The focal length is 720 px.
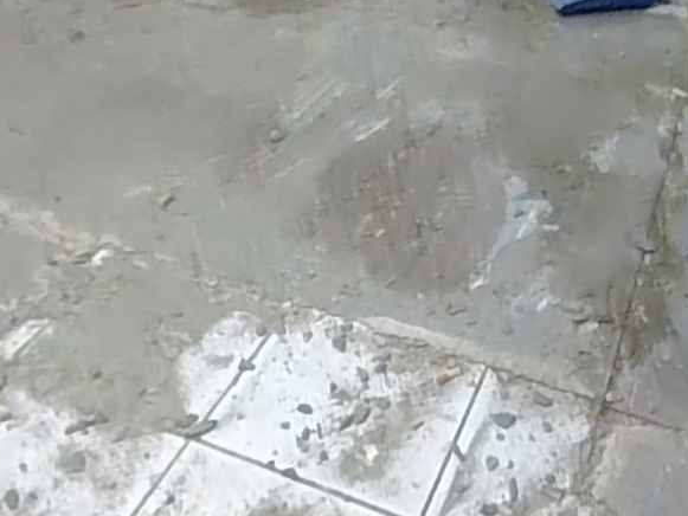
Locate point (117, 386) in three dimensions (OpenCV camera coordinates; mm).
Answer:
(-284, 164, 994)

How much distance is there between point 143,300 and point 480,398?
50.5 centimetres

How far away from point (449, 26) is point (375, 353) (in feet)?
3.182

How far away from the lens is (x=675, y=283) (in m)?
1.018

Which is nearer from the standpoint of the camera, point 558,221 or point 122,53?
point 558,221

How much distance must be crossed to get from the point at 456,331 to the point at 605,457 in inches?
10.28

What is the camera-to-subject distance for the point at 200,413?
95.2 cm

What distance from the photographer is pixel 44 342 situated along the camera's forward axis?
1.060 meters

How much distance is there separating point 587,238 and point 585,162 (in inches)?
8.02

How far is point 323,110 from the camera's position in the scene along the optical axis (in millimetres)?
1433

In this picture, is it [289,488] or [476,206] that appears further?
[476,206]

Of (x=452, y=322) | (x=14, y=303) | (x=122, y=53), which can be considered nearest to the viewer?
(x=452, y=322)

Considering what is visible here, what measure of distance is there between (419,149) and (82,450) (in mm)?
725

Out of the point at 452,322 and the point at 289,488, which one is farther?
the point at 452,322

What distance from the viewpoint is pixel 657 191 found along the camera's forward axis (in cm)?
117.2

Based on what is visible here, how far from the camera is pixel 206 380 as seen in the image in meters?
0.986

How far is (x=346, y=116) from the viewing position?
1415 millimetres

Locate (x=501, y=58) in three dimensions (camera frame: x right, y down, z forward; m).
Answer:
(0.349, -0.439, 1.540)

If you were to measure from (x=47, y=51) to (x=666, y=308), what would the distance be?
140.6cm

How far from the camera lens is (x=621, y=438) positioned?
2.803ft

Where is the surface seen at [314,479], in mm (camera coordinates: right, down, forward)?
(-29, 256, 866)

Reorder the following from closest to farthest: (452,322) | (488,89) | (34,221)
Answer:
(452,322) < (34,221) < (488,89)

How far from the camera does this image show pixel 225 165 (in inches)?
52.12
